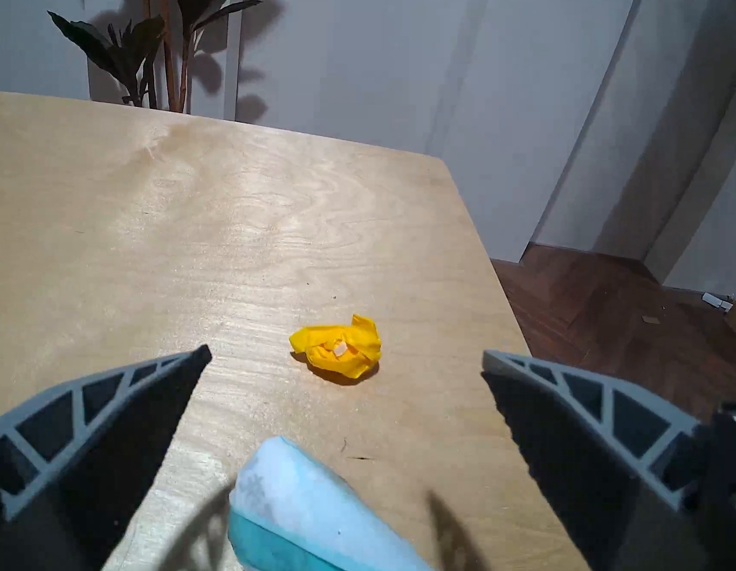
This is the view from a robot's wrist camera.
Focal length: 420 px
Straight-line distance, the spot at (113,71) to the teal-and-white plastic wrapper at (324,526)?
About 4.4 ft
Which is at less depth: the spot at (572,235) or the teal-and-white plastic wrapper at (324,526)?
The teal-and-white plastic wrapper at (324,526)
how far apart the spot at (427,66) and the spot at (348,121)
About 1.2 ft
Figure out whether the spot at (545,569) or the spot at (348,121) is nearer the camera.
The spot at (545,569)
